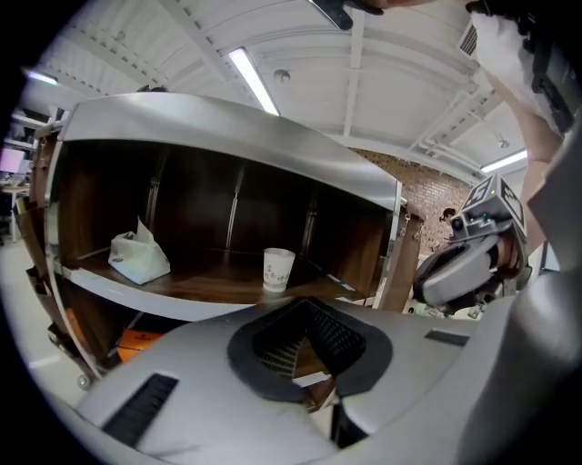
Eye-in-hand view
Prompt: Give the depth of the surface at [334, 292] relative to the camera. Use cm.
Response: 32.2 cm

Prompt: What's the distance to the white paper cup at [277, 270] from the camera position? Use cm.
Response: 27.9 cm

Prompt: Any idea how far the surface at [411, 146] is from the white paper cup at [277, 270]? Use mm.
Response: 2844 mm

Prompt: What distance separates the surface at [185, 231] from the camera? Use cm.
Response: 45.7 cm

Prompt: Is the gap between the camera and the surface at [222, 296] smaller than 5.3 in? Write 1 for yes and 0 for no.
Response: 0

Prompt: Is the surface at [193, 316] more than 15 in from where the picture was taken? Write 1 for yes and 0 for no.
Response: 0

